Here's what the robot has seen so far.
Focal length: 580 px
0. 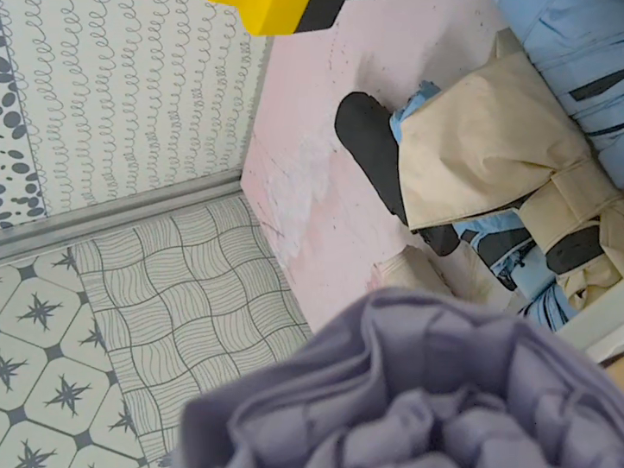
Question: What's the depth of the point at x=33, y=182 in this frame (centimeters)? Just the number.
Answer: 82.6

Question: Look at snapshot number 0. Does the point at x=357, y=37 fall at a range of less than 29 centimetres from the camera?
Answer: No

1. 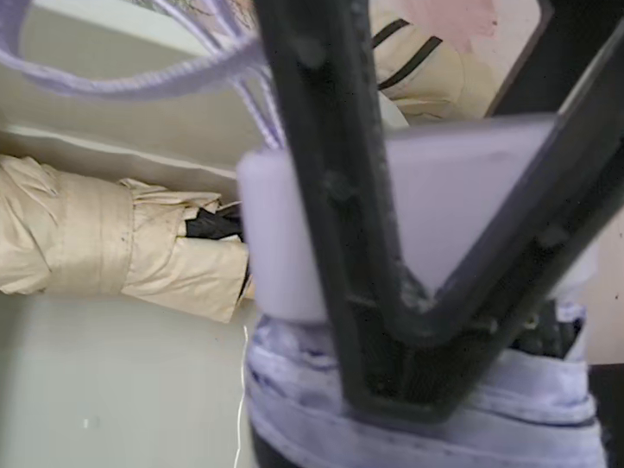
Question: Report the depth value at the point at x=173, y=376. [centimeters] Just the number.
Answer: 35.3

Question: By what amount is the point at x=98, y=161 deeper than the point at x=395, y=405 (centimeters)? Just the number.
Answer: 24.2

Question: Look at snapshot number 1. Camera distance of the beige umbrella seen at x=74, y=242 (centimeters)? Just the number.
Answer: 28.7

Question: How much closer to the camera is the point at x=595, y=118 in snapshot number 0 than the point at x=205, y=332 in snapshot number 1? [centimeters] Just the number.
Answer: 5.9

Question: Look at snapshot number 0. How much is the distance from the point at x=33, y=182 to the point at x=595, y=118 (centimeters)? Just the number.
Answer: 72.3

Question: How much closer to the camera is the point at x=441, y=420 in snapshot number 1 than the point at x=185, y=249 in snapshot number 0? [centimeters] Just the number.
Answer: 87.5

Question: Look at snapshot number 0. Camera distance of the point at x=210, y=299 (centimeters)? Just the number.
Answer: 92.4

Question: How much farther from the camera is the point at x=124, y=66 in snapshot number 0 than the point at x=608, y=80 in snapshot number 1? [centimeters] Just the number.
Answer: 66.3

